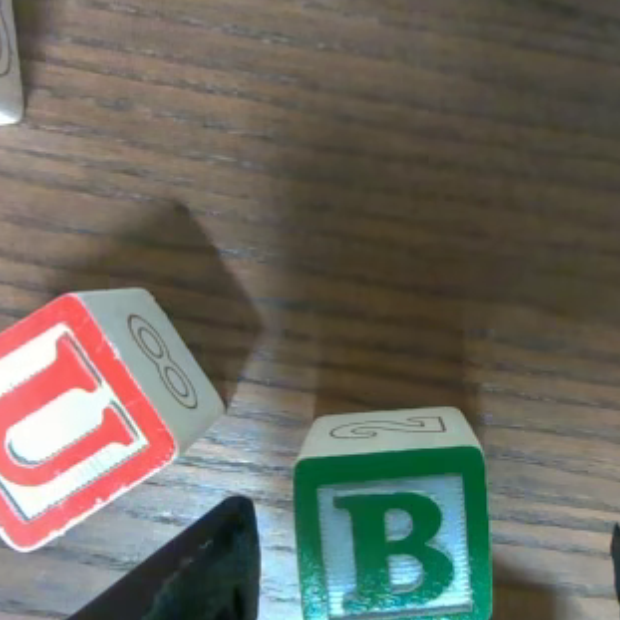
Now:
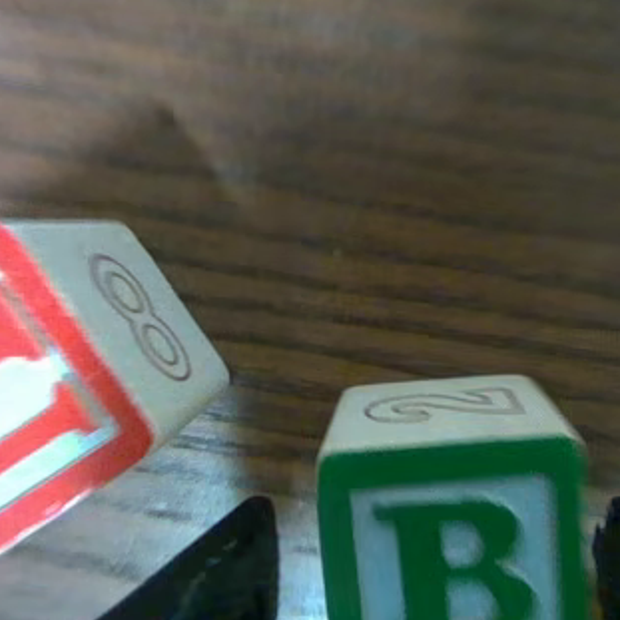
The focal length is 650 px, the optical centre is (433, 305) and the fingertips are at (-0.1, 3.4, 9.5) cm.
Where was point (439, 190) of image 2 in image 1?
[390, 265]
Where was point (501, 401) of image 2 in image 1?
[432, 425]
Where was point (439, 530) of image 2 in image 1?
[383, 514]
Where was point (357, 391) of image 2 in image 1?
[326, 419]
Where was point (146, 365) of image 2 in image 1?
[168, 396]
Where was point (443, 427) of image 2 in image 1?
[387, 442]
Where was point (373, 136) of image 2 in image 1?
[340, 225]
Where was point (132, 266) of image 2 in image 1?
[155, 322]
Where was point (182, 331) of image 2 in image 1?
[190, 372]
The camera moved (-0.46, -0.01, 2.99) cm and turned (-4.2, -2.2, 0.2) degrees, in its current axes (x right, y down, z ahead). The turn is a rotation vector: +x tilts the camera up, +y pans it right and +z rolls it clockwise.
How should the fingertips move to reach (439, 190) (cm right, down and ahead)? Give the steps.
Same point in image 1: (390, 265)
Lens distortion: small
Without the rotation = (390, 265) rotated by (4.2, 2.2, -0.2) degrees = (415, 217)
Parallax in y = 217 - 190 = 27 px
Pixels from centre = 217 - 305 = -88 px
Depth = (focal length * move down - pixels from centre * move ahead) / parallax = (650 * (-0.01) - (-88) * 2.99) / 27 = (-6.5 - (-263.12)) / 27 = 256.62 / 27 = 9.5 cm
Right of the camera = (x - centre x) * depth / focal length = (439 - 433) * 9.5 / 650 = 0.1 cm
Down from the camera = (y - centre y) * depth / focal length = (190 - 305) * 9.5 / 650 = -1.7 cm
Offset = (right, down, depth) - fingertips = (0.1, -1.7, 9.5) - (-0.1, 3.4, 9.5) = (0.2, -5.1, 0.0) cm
Is that point where the fingertips would close? no
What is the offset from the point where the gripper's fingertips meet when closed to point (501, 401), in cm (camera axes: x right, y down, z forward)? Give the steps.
Same point in image 1: (432, 425)
Lens distortion: small
Without the rotation = (432, 425) rotated by (4.2, 2.2, -0.2) degrees = (457, 376)
Parallax in x = 457 - 501 = -44 px
Pixels from centre = 457 - 433 = 24 px
Depth = (focal length * move right - pixels from centre * move ahead) / parallax = (650 * (-0.46) - 24 * 2.99) / (-44) = (-299 - 71.76) / (-44) = -370.76 / (-44) = 8.4 cm
Right of the camera = (x - centre x) * depth / focal length = (501 - 433) * 8.4 / 650 = 0.9 cm
Down from the camera = (y - centre y) * depth / focal length = (401 - 305) * 8.4 / 650 = 1.2 cm
Offset = (right, down, depth) - fingertips = (0.9, 1.2, 8.4) - (-0.1, 3.4, 9.5) = (1.0, -2.2, -1.1) cm
Is that point where the fingertips would close? no
